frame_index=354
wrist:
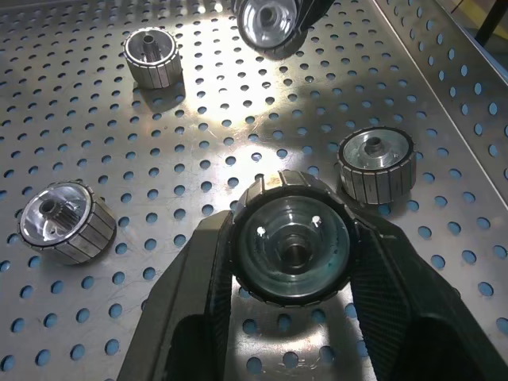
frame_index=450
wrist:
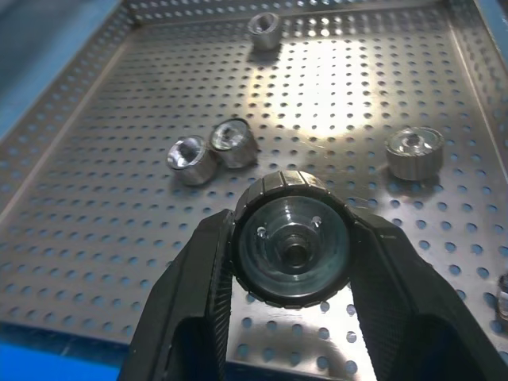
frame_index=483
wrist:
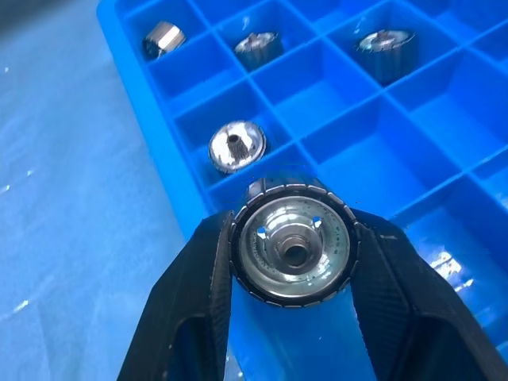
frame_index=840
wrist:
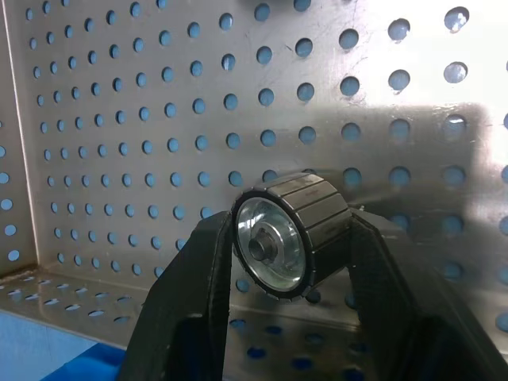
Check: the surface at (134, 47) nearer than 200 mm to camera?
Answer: yes
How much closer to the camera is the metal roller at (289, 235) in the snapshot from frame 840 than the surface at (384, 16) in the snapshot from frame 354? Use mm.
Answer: 139 mm
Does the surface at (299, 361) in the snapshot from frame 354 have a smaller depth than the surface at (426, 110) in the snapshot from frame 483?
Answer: yes
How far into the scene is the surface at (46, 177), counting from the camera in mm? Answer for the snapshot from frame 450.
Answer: approx. 286 mm
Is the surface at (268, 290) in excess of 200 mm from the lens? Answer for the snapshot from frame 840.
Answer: no
